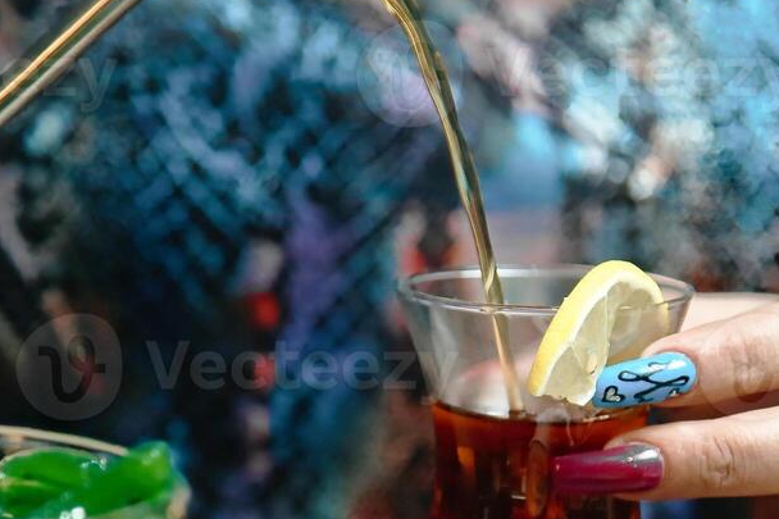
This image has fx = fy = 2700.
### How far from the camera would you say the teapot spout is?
53.9 centimeters

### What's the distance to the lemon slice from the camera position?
58.7 centimeters

